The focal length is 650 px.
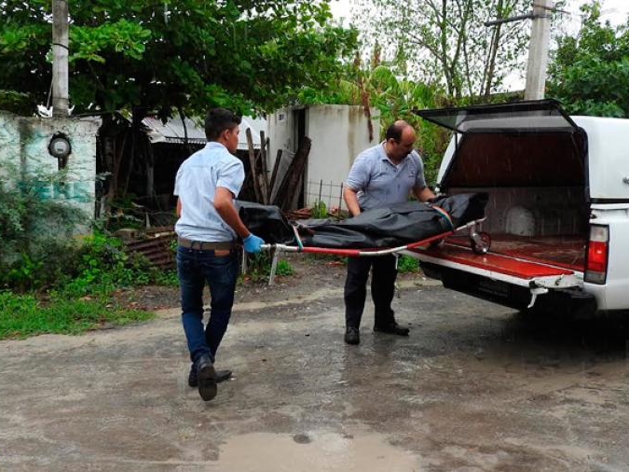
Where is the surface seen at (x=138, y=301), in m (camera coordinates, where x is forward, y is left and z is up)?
(6.83, 1.85, -0.69)

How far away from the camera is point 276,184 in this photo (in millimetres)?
10936

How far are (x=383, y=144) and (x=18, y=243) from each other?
3.91 metres

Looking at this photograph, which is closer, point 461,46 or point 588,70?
point 588,70

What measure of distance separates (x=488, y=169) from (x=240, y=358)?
10.3ft

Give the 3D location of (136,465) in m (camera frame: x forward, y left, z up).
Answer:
(3.37, 0.92, -1.19)

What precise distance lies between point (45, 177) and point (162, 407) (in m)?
3.78

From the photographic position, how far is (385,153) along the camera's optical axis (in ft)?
18.0

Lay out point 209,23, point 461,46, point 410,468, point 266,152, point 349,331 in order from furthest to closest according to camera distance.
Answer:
point 461,46, point 266,152, point 209,23, point 349,331, point 410,468

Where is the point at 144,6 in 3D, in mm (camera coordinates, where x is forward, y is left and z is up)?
(8184, 2131, 2876)

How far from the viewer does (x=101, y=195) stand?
27.3 feet

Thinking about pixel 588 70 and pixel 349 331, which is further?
pixel 588 70

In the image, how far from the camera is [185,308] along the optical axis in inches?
172

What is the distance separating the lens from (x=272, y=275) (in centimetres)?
429

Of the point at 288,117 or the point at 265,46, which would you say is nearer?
the point at 265,46

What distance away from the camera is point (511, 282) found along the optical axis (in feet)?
15.2

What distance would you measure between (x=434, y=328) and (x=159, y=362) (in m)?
2.57

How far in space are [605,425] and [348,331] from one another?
7.27 ft

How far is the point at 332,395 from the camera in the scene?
4.39 metres

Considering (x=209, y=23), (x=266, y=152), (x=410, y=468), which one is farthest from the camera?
(x=266, y=152)

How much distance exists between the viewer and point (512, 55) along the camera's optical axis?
556 inches

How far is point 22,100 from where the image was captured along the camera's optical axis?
8.77 meters

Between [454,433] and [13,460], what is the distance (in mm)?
2432
